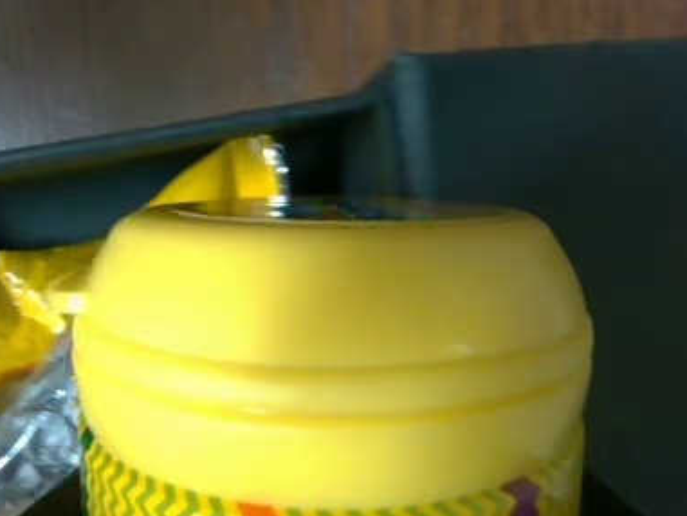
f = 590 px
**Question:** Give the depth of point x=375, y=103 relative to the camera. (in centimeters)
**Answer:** Somewhere near 9 centimeters.

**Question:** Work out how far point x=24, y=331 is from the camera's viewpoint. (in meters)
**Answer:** 0.14 meters from the camera.

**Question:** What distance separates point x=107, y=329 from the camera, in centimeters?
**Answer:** Roughly 6 centimeters from the viewpoint.

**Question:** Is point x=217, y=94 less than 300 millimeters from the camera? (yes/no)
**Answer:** yes

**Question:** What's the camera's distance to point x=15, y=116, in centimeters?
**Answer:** It's 16 centimeters away.

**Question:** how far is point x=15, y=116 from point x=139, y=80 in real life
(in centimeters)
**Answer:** About 4 centimeters apart.

